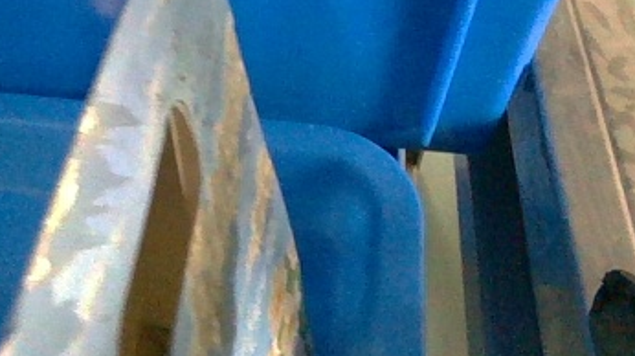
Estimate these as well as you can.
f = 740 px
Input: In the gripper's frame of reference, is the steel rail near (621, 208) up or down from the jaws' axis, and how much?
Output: 7.0 cm down.
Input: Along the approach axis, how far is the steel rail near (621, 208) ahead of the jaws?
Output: 10.7 cm.
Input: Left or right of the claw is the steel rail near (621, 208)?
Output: Right.
